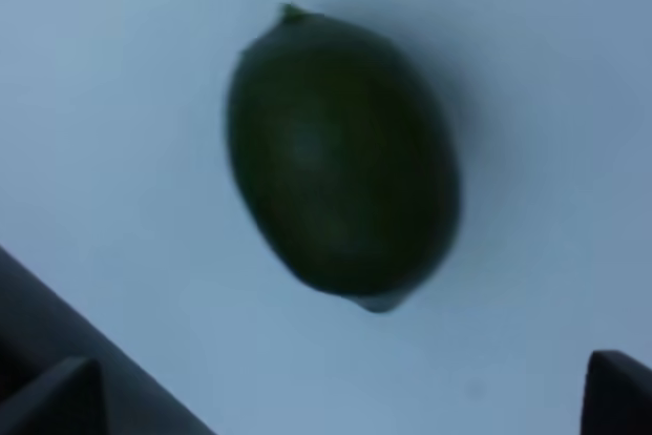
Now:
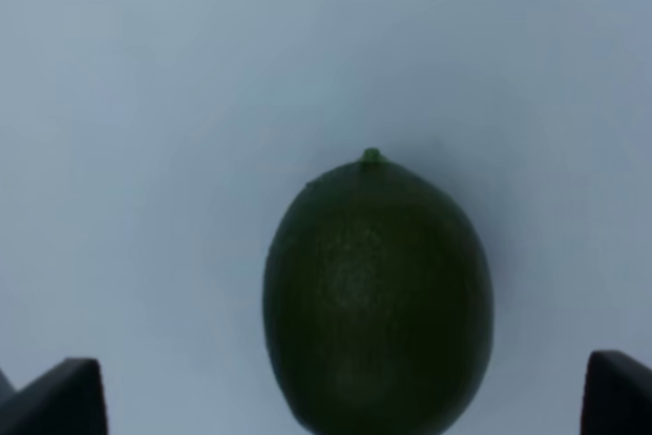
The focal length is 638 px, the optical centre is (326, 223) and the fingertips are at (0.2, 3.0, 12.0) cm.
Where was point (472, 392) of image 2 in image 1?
[457, 218]
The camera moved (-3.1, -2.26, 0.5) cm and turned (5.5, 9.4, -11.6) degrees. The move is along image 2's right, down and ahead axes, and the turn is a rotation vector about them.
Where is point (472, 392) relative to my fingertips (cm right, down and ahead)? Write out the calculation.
Same point in image 1: (457, 218)
Lens distortion: small
Corrected for the turn = (457, 218) rotated by (-5.5, -9.4, 11.6) degrees = (344, 294)
Parallax in x = 344 - 472 = -128 px
Pixels from centre = 344 - 326 = 18 px
Depth = (focal length * move right - pixels from centre * move ahead) / parallax = (638 * (-3.1) - 18 * 0.5) / (-128) = (-1977.8 - 9) / (-128) = -1986.8 / (-128) = 15.5 cm
Right of the camera = (x - centre x) * depth / focal length = (472 - 326) * 15.5 / 638 = 3.5 cm
Down from the camera = (y - centre y) * depth / focal length = (392 - 223) * 15.5 / 638 = 4.1 cm
From the fingertips = (right, down, depth) - fingertips = (3.5, 4.1, 15.5) - (0.2, 3.0, 12.0) = (3.3, 1.1, 3.5) cm
Would the fingertips close on that exact spot? no
